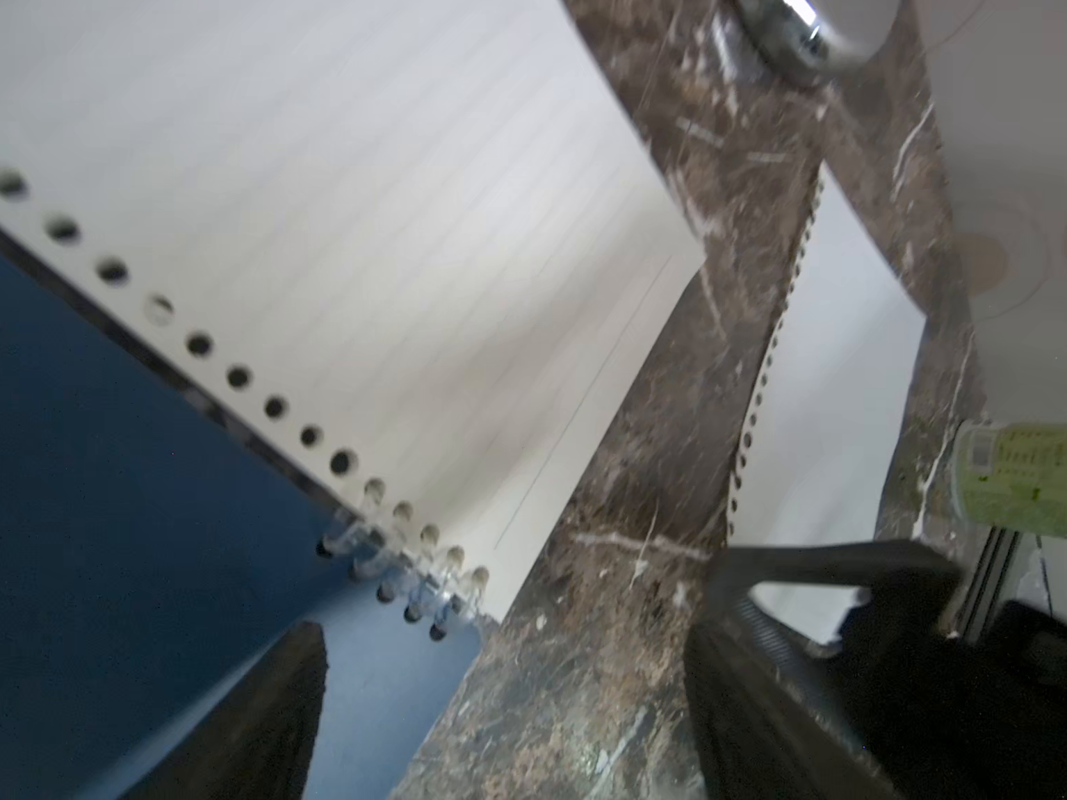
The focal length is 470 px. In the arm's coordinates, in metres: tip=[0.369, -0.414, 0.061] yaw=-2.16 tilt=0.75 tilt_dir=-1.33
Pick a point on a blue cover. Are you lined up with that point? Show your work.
Blue cover: pixel (56, 472)
Going straight down, the gripper lands at: (427, 585)
Error right in the image ≈ -0.077 m
Error up in the image ≈ 0.034 m
Image right, in the arm's axes = (cos(yaw), sin(yaw)) = (cos(-2.16), sin(-2.16)) = (-0.556, -0.831)
Image up, in the arm's axes = (-sin(yaw), cos(yaw)) = (0.831, -0.556)
Move = error right · image right + error up · image up = -0.077 · (-0.556, -0.831) + 0.034 · (0.831, -0.556) = (0.071, 0.045) m
Target = tip + move = (0.369, -0.414) + (0.071, 0.045) = (0.440, -0.369) m
Length of the move = √(0.071² + 0.045²) = 0.084 m
Lined up (within 0.02 m)? 0.084 ≥ 0.02, so no
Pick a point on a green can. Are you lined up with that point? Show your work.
Green can: pixel (1025, 482)
Going straight down, the gripper lands at: (427, 585)
Error right in the image ≈ 0.409 m
Error up in the image ≈ -0.001 m
Image right, in the arm's axes = (cos(yaw), sin(yaw)) = (cos(-2.16), sin(-2.16)) = (-0.556, -0.831)
Image up, in the arm's axes = (-sin(yaw), cos(yaw)) = (0.831, -0.556)
Move = error right · image right + error up · image up = 0.409 · (-0.556, -0.831) + (-0.001) · (0.831, -0.556) = (-0.228, -0.339) m
Target = tip + move = (0.369, -0.414) + (-0.228, -0.339) = (0.141, -0.753) m
Length of the move = √((-0.228)² + (-0.339)²) = 0.409 m
Lined up (within 0.02 m)? 0.409 ≥ 0.02, so no
